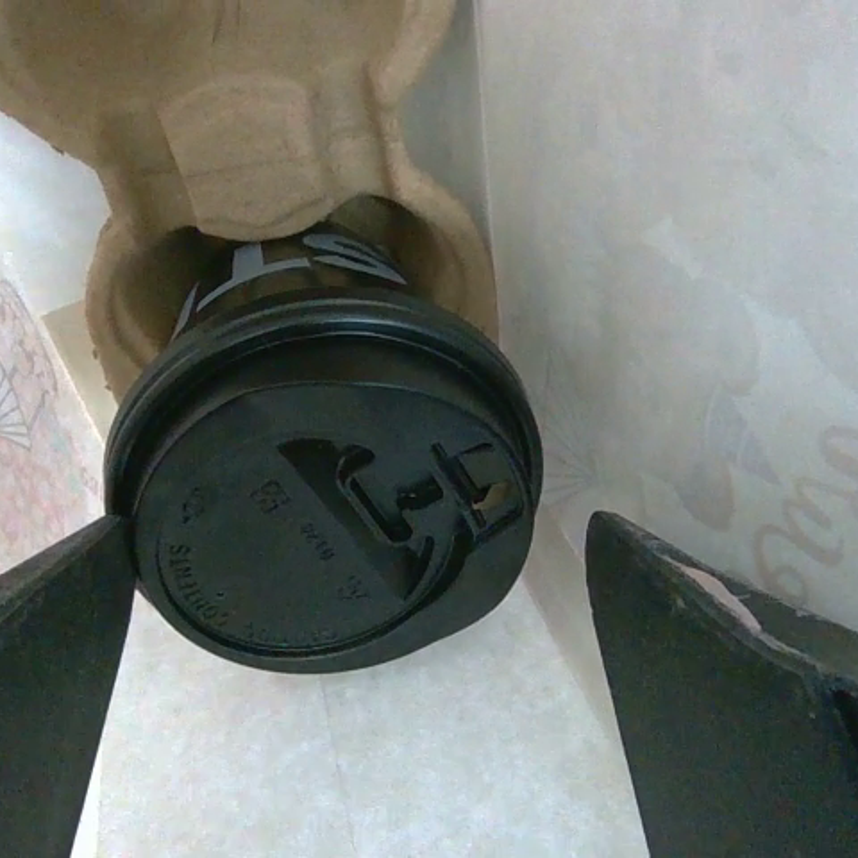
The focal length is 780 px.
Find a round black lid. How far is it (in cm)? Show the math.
Pixel: (322, 474)
Edge pixels: (137, 556), (525, 399)
Size in the image = sqrt((525 - 137)^2 + (556 - 399)^2) = 419 px
True size ≈ 7.6 cm
Depth = focal length * true size / size in the image = 780 * 7.6 / 419 = 14.1 cm
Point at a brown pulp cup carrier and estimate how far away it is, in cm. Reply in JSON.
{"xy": [222, 102], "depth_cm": 17.1}
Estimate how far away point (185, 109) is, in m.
0.171
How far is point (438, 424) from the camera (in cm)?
13.4
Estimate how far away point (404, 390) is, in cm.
12.9
